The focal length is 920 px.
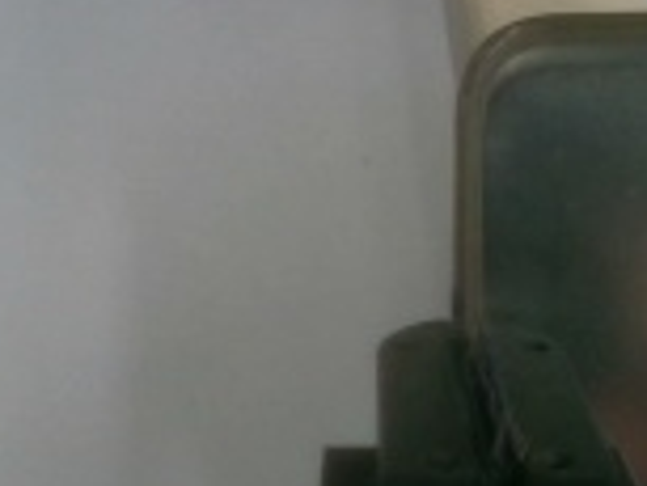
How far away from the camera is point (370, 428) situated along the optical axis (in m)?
0.18

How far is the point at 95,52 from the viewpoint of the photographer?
0.672ft

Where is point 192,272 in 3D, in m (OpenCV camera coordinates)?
(-0.026, 0.006, 0.185)

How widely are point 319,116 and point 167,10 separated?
42 mm

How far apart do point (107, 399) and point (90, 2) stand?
3.63 inches

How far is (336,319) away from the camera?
0.19 m

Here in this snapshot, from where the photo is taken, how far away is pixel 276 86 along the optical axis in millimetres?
212

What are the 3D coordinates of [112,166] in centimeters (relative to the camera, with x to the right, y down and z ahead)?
(-4.3, -1.5, 19.2)

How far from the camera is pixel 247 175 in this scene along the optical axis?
19.9 centimetres

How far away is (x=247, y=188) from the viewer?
7.77 inches

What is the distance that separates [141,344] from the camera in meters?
0.17

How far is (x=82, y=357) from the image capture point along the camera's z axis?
6.75 inches

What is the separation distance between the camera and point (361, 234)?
0.651ft

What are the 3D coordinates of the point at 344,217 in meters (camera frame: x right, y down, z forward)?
(0.005, -0.005, 0.200)

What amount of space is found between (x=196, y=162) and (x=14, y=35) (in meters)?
0.05

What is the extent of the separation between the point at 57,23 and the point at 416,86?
8.1 centimetres

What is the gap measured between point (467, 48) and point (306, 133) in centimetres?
4.7
